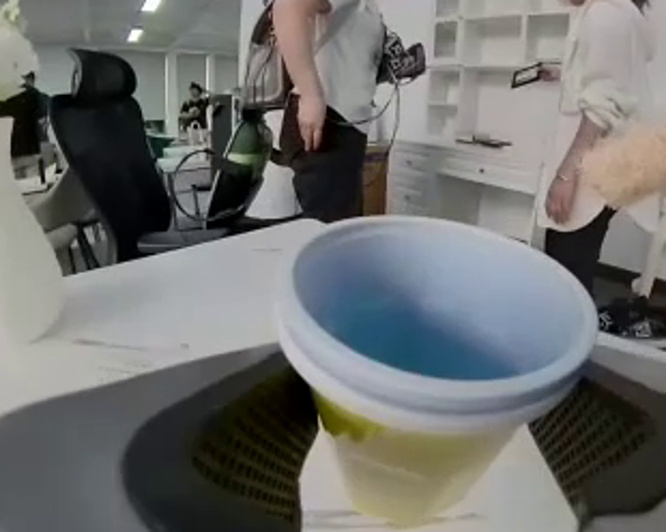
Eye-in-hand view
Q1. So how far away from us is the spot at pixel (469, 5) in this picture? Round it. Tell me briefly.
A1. Roughly 5 ft from the viewpoint.

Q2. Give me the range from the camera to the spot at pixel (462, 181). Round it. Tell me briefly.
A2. Maybe 6 ft.

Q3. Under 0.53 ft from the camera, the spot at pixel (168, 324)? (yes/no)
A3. No

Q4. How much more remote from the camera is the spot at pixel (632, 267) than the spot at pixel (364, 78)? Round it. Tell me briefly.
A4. Around 2 ft deeper.

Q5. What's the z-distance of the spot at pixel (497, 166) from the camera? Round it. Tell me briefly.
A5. It's 5 ft away.

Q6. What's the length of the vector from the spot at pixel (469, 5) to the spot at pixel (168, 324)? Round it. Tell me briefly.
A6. Roughly 8 ft in a straight line.

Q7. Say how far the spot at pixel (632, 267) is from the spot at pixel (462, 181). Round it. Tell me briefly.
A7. 4 ft

